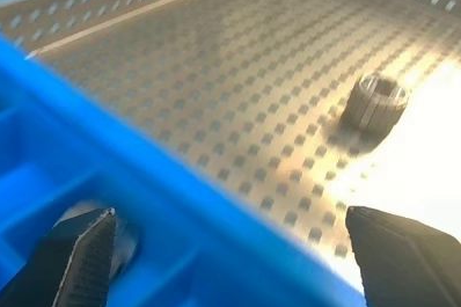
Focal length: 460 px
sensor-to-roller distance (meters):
0.273
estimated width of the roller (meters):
0.034
